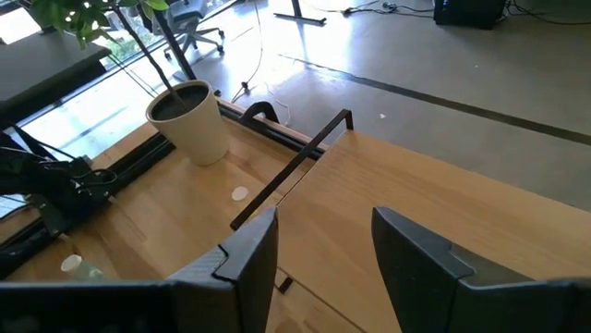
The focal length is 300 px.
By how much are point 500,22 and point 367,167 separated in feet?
8.915

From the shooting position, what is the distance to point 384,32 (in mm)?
2593

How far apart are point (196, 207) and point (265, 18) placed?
3361 millimetres

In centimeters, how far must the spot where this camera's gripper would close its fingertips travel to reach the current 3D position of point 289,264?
19.7

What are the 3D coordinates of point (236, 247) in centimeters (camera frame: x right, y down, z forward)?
(-1.6, 1.9, 7.2)

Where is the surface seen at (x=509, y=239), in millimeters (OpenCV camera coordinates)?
(188, 65, 269)

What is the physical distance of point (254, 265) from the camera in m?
0.069

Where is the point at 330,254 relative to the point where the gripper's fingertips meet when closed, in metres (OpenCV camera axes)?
(0.017, 0.065, 0.179)

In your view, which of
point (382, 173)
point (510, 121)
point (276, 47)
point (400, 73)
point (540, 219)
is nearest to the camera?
point (540, 219)

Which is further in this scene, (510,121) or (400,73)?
(400,73)

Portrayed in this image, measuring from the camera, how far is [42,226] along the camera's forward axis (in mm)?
595

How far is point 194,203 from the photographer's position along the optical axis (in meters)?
0.574

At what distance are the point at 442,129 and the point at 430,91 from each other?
0.375m

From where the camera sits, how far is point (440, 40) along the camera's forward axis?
91.42 inches

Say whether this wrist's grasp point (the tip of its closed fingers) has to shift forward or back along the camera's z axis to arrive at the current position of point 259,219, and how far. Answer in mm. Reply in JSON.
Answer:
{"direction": "back", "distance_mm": 17}

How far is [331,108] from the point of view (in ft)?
6.729

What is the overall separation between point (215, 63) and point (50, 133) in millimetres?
1575

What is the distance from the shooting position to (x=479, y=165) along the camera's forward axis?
1482 millimetres

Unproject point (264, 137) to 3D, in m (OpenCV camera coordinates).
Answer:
(-0.082, -0.066, 0.660)

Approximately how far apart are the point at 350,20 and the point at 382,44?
0.621 metres

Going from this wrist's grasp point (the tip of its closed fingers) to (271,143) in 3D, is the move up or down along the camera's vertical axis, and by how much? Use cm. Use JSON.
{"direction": "up", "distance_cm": 6.8}

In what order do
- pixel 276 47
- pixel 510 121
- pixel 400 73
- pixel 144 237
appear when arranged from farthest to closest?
pixel 276 47
pixel 400 73
pixel 510 121
pixel 144 237

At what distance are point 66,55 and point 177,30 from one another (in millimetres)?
2234

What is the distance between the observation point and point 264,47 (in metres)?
2.905

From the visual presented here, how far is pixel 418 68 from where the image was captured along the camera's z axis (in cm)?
213.3

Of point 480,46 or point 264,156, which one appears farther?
point 480,46

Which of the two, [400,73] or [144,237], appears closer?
[144,237]
